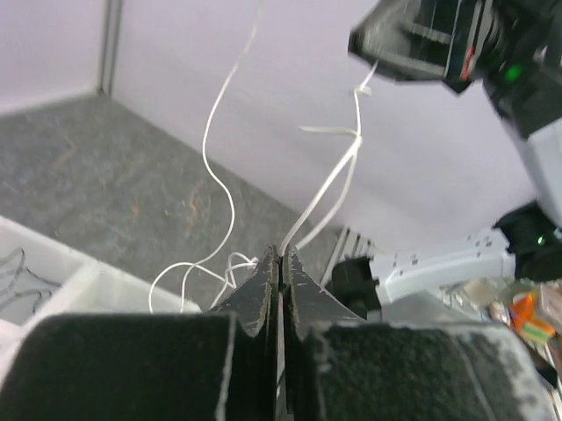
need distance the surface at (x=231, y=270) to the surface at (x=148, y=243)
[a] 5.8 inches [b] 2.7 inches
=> a
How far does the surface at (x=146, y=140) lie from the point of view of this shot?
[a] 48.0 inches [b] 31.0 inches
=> b
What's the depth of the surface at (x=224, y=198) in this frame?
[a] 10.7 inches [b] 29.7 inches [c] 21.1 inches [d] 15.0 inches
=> b
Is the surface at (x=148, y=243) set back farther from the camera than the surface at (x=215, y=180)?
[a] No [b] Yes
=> a
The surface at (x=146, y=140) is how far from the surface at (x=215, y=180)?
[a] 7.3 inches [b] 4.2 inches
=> a
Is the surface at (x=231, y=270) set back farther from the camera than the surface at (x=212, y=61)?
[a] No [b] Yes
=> a
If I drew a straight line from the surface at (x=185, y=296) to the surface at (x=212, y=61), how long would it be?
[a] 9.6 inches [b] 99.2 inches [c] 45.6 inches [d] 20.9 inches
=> d
